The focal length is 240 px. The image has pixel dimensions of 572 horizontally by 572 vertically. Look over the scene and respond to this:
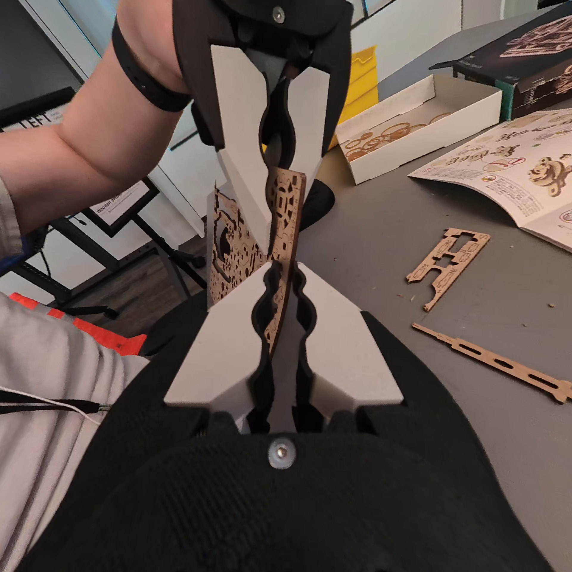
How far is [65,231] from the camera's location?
4.323ft

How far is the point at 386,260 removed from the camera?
221mm

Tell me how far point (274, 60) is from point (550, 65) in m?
0.308

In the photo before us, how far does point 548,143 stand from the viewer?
201 mm

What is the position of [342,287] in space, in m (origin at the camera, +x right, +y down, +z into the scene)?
(0.053, 0.001, 0.224)

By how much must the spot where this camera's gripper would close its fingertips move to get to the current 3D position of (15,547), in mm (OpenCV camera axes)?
(-186, 195, 14)

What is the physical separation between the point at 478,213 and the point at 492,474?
0.741 ft

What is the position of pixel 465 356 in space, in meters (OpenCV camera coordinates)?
(0.108, 0.042, 0.144)

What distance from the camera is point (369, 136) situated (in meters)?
0.420

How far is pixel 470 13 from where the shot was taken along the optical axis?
7.623 ft

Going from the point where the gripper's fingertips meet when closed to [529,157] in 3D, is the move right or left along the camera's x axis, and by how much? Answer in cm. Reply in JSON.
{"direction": "right", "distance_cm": 20.4}

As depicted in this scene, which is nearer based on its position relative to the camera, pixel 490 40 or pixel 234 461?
pixel 234 461

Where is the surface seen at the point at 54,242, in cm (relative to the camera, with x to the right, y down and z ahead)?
(-223.4, -42.2, 232.1)

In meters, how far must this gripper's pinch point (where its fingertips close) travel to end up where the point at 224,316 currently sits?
0.069

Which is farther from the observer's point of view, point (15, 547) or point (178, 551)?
point (15, 547)

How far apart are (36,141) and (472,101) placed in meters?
0.531

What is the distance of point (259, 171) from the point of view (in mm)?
130

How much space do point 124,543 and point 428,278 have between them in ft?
0.688

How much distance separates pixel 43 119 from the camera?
579 mm

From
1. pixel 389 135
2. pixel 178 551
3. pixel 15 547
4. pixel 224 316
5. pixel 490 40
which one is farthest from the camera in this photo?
pixel 490 40

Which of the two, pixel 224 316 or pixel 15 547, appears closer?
pixel 224 316

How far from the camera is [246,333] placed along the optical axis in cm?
8.5

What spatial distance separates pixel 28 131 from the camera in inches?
10.82

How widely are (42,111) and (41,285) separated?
1.371 m

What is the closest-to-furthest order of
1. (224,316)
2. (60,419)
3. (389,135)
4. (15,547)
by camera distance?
1. (224,316)
2. (15,547)
3. (60,419)
4. (389,135)

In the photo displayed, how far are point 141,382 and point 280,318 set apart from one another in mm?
91

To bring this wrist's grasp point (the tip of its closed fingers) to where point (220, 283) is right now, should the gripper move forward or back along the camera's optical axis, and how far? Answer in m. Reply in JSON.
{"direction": "forward", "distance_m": 0.087}
